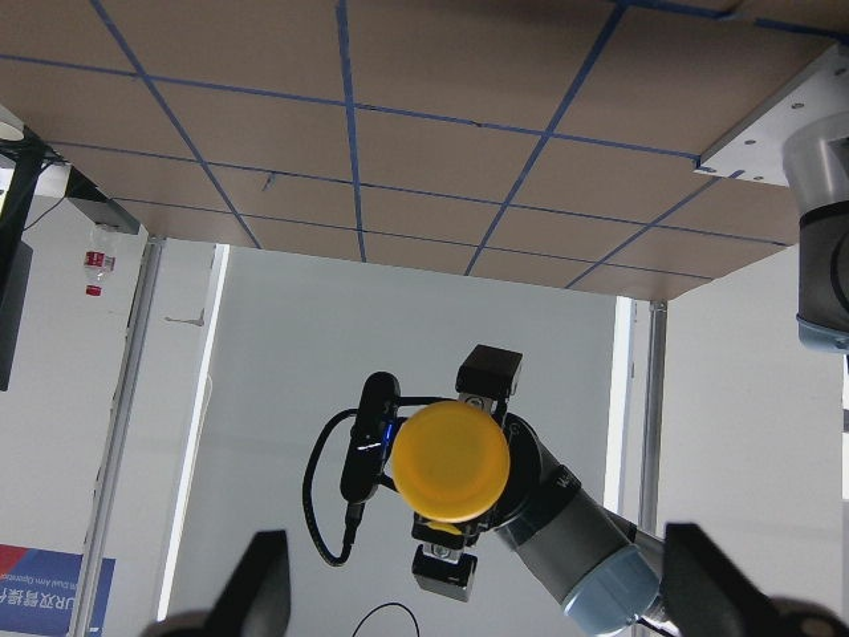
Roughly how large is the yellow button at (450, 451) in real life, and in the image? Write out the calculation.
Actual span ≈ 3.9 cm
Edge pixels: (450, 401), (450, 522)
Span in the image = 522 - 401 = 121 px
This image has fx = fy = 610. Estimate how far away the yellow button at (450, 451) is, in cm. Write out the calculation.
Depth = focal length * actual span / span in the image = 610 * 3.9 / 121 = 19.7 cm
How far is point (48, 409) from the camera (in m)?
2.327
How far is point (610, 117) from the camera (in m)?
0.691
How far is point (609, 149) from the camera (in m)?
0.763
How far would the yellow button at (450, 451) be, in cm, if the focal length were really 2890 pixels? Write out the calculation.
Depth = focal length * actual span / span in the image = 2890 * 3.9 / 121 = 93.1 cm
